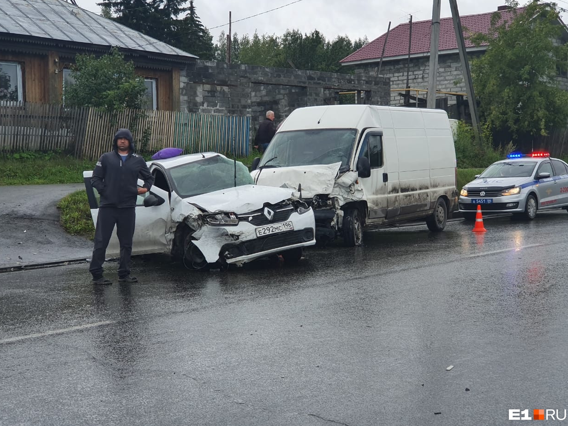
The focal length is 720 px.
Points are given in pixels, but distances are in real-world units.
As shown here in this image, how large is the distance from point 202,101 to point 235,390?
22.3m

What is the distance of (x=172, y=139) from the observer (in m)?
22.1

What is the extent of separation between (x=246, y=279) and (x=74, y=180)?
9926mm

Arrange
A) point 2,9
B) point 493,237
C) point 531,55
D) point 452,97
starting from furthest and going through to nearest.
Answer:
point 452,97 > point 531,55 > point 2,9 > point 493,237

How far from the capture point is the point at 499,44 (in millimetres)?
32110

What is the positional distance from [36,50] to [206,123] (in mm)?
5824

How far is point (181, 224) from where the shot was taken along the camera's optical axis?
9928mm

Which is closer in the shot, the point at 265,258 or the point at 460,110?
the point at 265,258

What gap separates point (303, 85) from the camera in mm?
28403

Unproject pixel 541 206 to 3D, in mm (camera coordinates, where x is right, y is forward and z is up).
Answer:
(6165, 17353, 155)

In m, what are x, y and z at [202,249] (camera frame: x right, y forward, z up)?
(-1.06, 9.45, -0.48)

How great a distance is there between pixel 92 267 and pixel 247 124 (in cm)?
1604

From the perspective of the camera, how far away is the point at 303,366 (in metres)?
5.07

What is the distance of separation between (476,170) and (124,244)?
685 inches

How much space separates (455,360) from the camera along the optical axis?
516cm

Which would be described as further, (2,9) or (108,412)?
(2,9)

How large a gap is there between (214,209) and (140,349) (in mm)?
4029

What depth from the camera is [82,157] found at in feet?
65.2

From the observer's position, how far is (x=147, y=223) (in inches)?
401

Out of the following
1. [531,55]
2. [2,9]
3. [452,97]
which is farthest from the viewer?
[452,97]

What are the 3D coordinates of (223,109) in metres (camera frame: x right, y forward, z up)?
(-2.22, 26.39, 3.79)

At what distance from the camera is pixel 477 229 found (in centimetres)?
1430

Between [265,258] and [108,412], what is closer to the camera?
[108,412]
